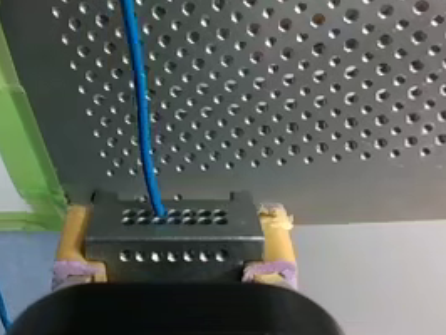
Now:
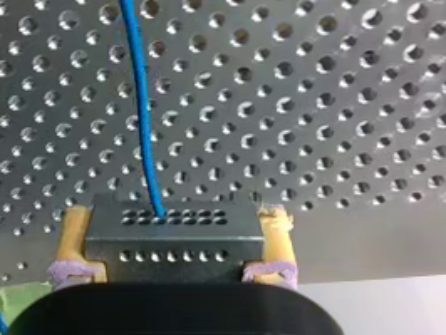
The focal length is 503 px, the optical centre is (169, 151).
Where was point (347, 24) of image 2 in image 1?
out of view
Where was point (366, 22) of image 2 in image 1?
out of view
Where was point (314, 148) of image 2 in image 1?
[436, 102]
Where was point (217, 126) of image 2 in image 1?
[356, 83]
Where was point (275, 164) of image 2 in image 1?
[401, 115]
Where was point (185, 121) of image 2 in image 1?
[330, 78]
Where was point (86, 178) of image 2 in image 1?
[242, 125]
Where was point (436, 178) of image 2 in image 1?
out of view
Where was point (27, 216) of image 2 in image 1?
[188, 156]
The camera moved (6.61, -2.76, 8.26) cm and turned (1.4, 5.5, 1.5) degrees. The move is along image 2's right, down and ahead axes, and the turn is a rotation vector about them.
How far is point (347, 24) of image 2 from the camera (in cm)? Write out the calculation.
Match in image 1: out of view, so can't triangulate
Depth ≈ 23.6 cm
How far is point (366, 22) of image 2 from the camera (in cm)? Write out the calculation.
Match in image 1: out of view, so can't triangulate
Depth ≈ 23.8 cm
